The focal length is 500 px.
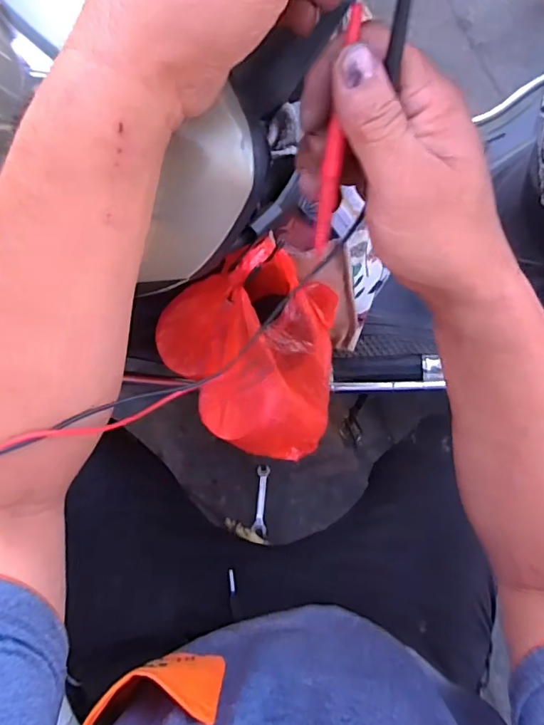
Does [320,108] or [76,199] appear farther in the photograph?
[320,108]

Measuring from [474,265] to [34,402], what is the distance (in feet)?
0.748

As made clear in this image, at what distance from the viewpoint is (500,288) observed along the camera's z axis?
0.259 meters

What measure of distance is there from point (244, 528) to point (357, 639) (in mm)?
564

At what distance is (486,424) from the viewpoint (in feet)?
1.016

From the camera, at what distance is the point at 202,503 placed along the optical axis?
40.39 inches

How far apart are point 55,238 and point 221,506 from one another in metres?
0.856

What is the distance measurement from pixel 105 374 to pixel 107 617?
0.435 meters

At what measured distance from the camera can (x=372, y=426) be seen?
104.4cm

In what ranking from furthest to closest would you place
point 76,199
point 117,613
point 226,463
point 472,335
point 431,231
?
1. point 226,463
2. point 117,613
3. point 472,335
4. point 431,231
5. point 76,199

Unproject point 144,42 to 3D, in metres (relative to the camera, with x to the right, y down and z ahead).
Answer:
(-0.046, -0.116, 0.183)

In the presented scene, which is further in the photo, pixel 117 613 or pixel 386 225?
pixel 117 613

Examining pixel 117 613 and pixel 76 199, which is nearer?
pixel 76 199

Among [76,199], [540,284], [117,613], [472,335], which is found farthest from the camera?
[540,284]

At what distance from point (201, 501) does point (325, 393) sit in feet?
1.654

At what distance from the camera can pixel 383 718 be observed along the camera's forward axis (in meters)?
0.307

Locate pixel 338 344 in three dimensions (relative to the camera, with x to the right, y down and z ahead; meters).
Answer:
(0.095, -0.026, 0.723)

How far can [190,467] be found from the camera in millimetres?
1047

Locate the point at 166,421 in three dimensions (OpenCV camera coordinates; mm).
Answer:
(-217, 122, 1043)

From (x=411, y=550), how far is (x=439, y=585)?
5.0 centimetres

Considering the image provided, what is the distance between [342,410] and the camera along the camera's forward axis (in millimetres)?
1048

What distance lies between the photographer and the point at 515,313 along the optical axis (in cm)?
26.1

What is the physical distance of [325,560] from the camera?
64.8 centimetres
